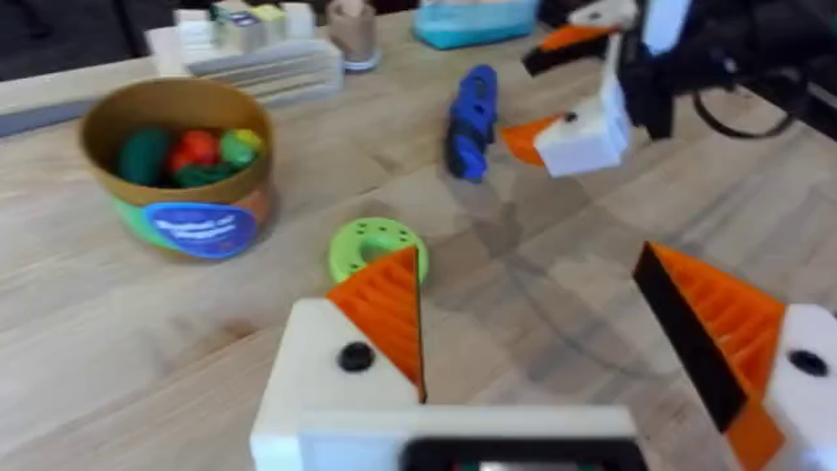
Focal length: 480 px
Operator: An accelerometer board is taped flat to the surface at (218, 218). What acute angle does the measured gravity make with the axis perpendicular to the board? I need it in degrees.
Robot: 83°.
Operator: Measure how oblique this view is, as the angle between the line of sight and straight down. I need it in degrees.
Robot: 41°.
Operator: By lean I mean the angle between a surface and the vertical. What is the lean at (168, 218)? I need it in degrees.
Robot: 6°.
